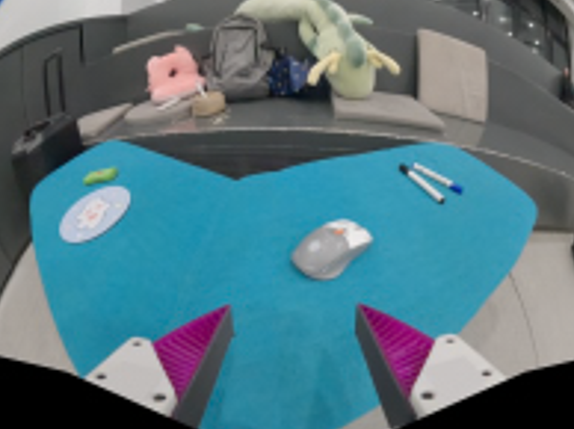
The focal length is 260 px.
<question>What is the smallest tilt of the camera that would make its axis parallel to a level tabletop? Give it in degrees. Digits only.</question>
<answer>38</answer>
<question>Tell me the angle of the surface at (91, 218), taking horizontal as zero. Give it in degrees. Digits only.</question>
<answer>1</answer>
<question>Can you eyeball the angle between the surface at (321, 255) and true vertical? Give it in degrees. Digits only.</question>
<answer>61</answer>
